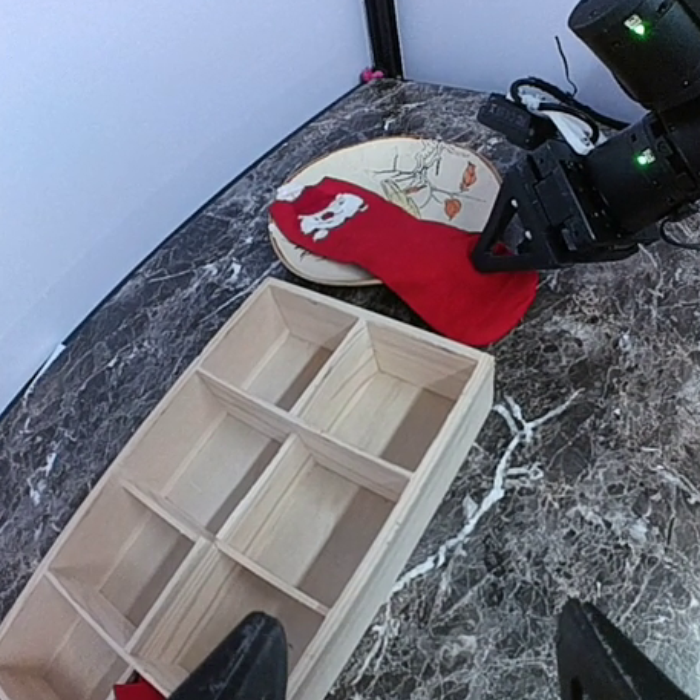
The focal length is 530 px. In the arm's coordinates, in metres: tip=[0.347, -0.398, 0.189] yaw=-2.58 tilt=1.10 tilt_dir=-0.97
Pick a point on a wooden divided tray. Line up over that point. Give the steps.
Wooden divided tray: at (278, 490)
Where the gripper would land: (452, 681)
Gap right in the image ≈ -0.091 m
Gap up in the image ≈ 0.102 m
Image right, in the arm's axes = (cos(yaw), sin(yaw)) = (cos(-2.58), sin(-2.58)) = (-0.846, -0.533)
Image up, in the arm's axes = (-sin(yaw), cos(yaw)) = (0.533, -0.846)
Move = gap right * image right + gap up * image up = -0.091 * (-0.846, -0.533) + 0.102 * (0.533, -0.846) = (0.131, -0.038) m
New position = tip + move = (0.347, -0.398) + (0.131, -0.038) = (0.478, -0.436) m
Distance to move = sqrt(0.131^2 + (-0.038)^2) = 0.136 m
Lined up before moving (within 0.02 m)? 0.136 >= 0.02, so no
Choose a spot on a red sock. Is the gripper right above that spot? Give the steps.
Red sock: at (339, 219)
Where the gripper would land: (452, 681)
Gap right in the image ≈ -0.071 m
Gap up in the image ≈ 0.331 m
Image right, in the arm's axes = (cos(yaw), sin(yaw)) = (cos(-2.58), sin(-2.58)) = (-0.846, -0.533)
Image up, in the arm's axes = (-sin(yaw), cos(yaw)) = (0.533, -0.846)
Move = gap right * image right + gap up * image up = -0.071 * (-0.846, -0.533) + 0.331 * (0.533, -0.846) = (0.236, -0.242) m
New position = tip + move = (0.347, -0.398) + (0.236, -0.242) = (0.583, -0.640) m
Distance to move = sqrt(0.236^2 + (-0.242)^2) = 0.338 m
Lined up (within 0.02 m)? 0.338 >= 0.02, so no
